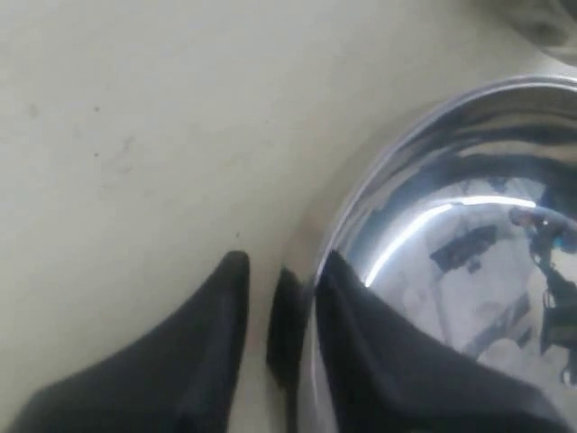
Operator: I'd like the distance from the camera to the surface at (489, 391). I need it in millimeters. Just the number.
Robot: 62
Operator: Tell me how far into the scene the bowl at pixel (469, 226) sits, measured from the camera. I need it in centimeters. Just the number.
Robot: 16.2
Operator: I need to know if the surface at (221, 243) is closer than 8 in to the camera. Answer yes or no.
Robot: Yes
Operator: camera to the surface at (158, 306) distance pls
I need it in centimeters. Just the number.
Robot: 14.2
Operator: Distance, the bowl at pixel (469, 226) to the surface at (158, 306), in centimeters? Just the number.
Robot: 11.1
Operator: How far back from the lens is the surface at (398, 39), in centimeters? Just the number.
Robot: 16.9
